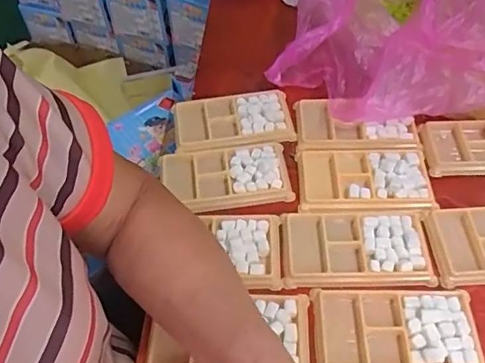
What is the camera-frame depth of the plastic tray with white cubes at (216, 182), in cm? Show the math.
Edges: (162, 183), (286, 169)
True size across the view: about 13.3 cm
Size in the image = sqrt((286 - 162)^2 + (183 - 169)^2) = 125 px
Focal length: about 510 px
Distance = focal length * true size / size in the image = 510 * 13.3 / 125 = 54.3 cm
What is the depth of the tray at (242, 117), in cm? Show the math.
Edges: (174, 126), (290, 114)
True size across the view: about 13.6 cm
Size in the image = sqrt((290 - 174)^2 + (126 - 114)^2) = 117 px
Distance = focal length * true size / size in the image = 510 * 13.6 / 117 = 59.3 cm
